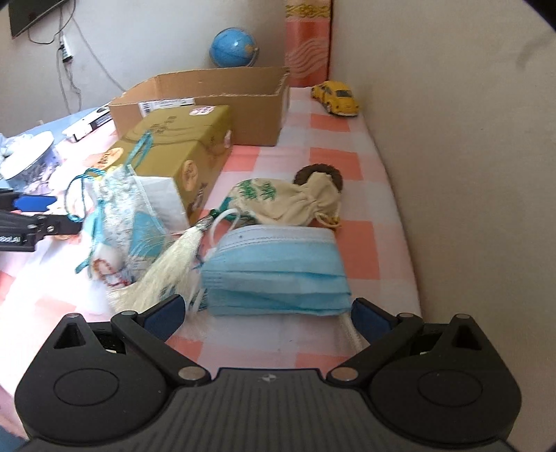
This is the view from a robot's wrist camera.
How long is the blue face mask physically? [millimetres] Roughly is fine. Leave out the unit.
83
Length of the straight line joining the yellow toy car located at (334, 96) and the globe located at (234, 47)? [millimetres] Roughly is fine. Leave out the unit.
809
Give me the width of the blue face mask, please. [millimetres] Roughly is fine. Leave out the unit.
52
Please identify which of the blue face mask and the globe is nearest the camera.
blue face mask
